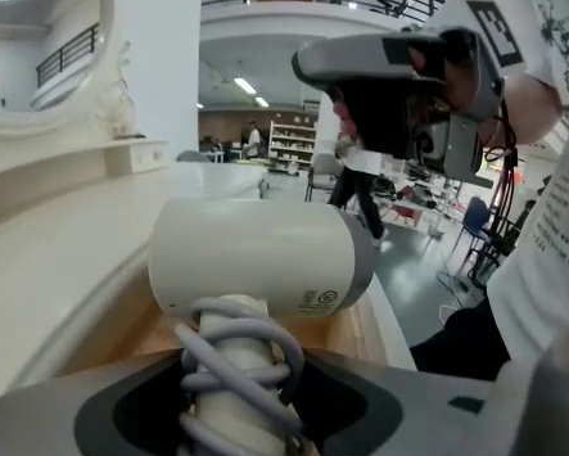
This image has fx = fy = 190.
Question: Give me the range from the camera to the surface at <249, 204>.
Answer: Approx. 9.1 cm

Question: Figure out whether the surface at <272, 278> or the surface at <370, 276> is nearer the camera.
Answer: The surface at <272, 278>

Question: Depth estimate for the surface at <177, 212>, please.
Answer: Approx. 7.9 cm

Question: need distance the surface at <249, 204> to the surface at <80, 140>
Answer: Approx. 55.2 cm

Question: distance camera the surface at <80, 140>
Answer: Approx. 29.8 cm

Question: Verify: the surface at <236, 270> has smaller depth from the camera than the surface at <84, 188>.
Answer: Yes

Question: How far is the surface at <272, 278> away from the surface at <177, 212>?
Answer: Approx. 5.2 cm

